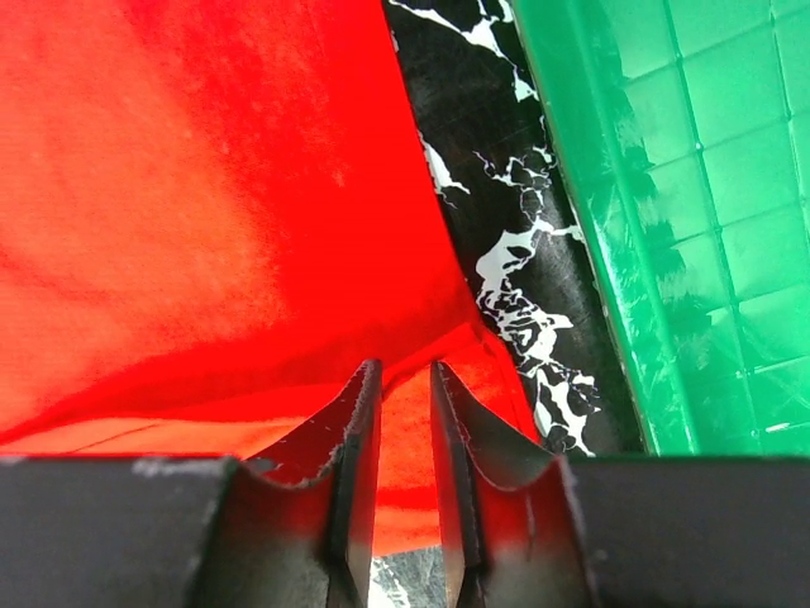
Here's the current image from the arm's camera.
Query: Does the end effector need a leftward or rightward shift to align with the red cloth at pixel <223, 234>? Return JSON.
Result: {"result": "left"}
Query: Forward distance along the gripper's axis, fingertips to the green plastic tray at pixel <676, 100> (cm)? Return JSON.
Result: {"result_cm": 6.4}
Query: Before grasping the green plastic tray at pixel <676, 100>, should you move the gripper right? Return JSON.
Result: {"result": true}
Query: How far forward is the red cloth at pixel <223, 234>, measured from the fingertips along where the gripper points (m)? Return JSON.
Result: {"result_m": 0.060}
